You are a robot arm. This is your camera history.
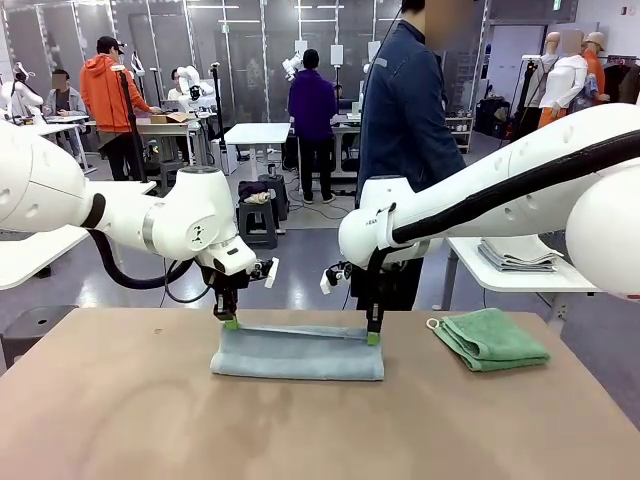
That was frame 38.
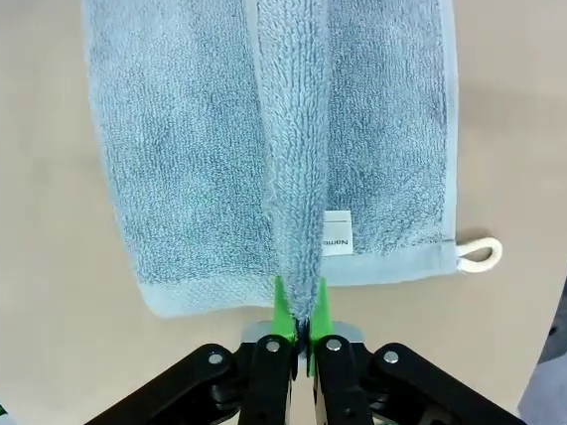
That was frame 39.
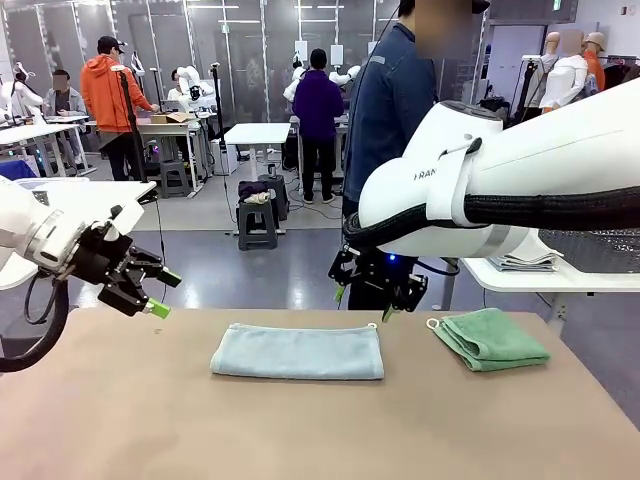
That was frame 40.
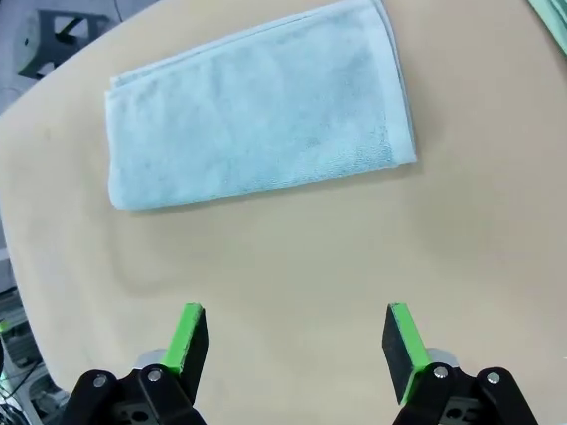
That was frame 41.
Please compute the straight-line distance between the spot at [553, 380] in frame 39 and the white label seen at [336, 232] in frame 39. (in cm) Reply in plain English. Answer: The 3D distance between the spot at [553, 380] in frame 39 and the white label seen at [336, 232] in frame 39 comes to 217.4 cm.
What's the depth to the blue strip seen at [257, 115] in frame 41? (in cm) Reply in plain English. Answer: The camera depth at the blue strip seen at [257, 115] in frame 41 is 35.8 cm.
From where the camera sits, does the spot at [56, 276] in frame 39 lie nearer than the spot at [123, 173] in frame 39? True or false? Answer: False.
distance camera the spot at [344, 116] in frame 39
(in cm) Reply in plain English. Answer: The camera sees the spot at [344, 116] in frame 39 at a depth of 15.7 cm.
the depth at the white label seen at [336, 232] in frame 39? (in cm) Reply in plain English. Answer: The white label seen at [336, 232] in frame 39 sits 18.0 cm from the camera.
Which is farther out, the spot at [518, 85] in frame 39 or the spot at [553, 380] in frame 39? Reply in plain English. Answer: Of the two, the spot at [518, 85] in frame 39 and the spot at [553, 380] in frame 39, the farther is the spot at [553, 380] in frame 39.
